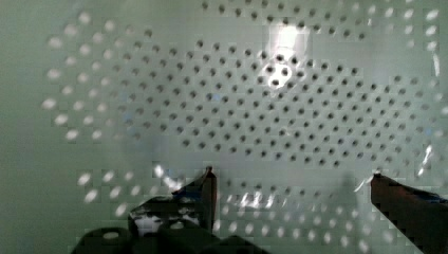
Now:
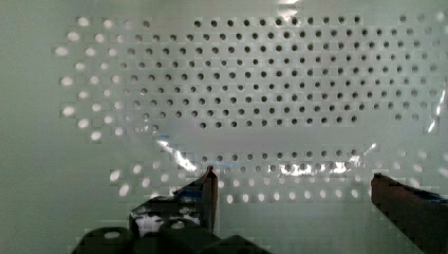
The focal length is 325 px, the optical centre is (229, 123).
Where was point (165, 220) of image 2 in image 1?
on the gripper
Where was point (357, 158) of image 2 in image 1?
out of view
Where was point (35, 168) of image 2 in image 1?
out of view
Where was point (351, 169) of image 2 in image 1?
out of view
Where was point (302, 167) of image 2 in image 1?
out of view
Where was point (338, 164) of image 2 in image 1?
out of view
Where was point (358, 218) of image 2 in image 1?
out of view
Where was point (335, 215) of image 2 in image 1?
out of view
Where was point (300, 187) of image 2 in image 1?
out of view
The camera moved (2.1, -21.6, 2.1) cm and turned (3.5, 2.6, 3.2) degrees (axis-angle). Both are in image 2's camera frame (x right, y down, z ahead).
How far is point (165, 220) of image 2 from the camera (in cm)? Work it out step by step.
Same point in image 1: it moves with the camera, so can't triangulate
Depth ≈ 10.7 cm
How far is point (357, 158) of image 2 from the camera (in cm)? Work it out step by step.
Same point in image 1: out of view, so can't triangulate
Depth ≈ 18.9 cm
